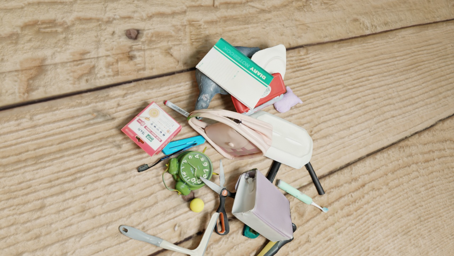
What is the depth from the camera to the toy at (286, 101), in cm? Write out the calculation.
Edge pixels: (277, 110), (295, 94)
Physical size parallel to the image plane: about 8.7 cm
Size in pixels = sqrt((295 - 277)^2 + (110 - 94)^2) = 24 px
Focal length: about 330 px
Depth = focal length * physical size / size in pixels = 330 * 8.7 / 24 = 119.6 cm
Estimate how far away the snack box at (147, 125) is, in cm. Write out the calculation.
Edge pixels: (167, 113), (137, 144)
Physical size parallel to the image plane: about 12.2 cm
Size in pixels = sqrt((167 - 137)^2 + (144 - 113)^2) = 43 px
Depth = focal length * physical size / size in pixels = 330 * 12.2 / 43 = 93.6 cm
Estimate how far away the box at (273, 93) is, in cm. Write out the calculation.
Edge pixels: (234, 108), (283, 81)
Physical size parallel to the image plane: about 18.1 cm
Size in pixels = sqrt((283 - 234)^2 + (108 - 81)^2) = 56 px
Depth = focal length * physical size / size in pixels = 330 * 18.1 / 56 = 106.7 cm
